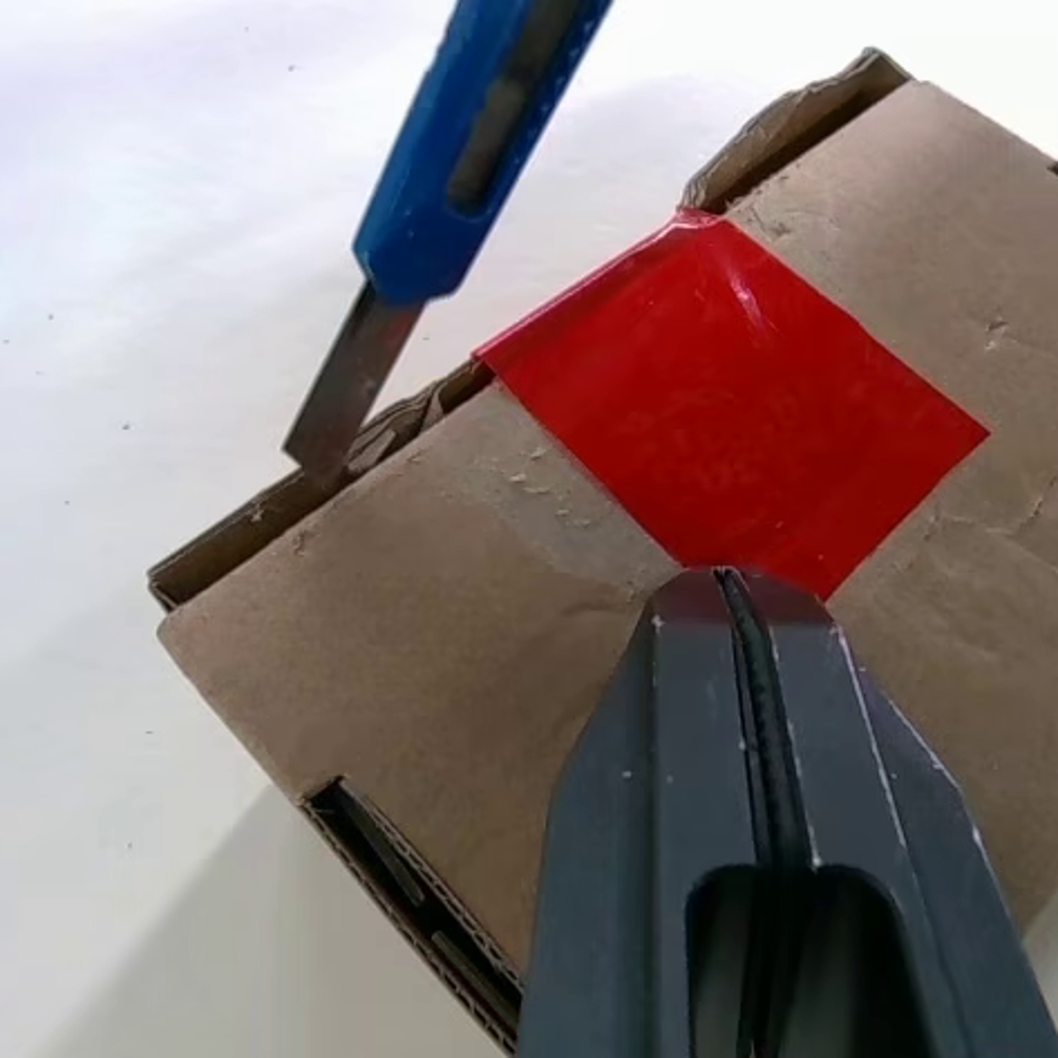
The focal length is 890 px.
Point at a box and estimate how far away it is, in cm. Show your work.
Location: (902, 374)
Opposite edges: (594, 275), (1054, 887)
Apparent size = sqrt((1054 - 594)^2 + (887 - 275)^2) = 766 px
Physical size: about 9.8 cm
Depth = focal length * physical size / apparent size = 890 * 9.8 / 766 = 11.4 cm
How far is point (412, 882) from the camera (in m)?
0.091
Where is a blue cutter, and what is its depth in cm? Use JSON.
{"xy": [511, 54], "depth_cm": 8.1}
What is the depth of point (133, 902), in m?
0.129
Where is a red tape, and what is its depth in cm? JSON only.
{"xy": [763, 437], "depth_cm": 11.9}
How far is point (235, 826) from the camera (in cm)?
13.4
